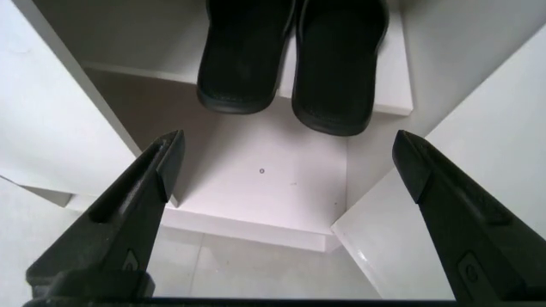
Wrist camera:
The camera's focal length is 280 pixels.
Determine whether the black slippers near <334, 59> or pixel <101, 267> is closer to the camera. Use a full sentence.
The nearer to the camera, of the black slippers near <334, 59> and pixel <101, 267>, is pixel <101, 267>.

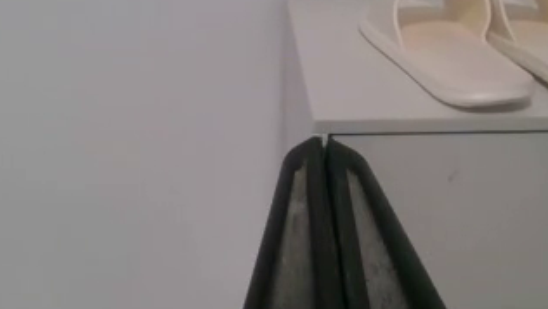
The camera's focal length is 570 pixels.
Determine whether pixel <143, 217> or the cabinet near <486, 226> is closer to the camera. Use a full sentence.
The nearer to the camera, of pixel <143, 217> and the cabinet near <486, 226>, is the cabinet near <486, 226>.

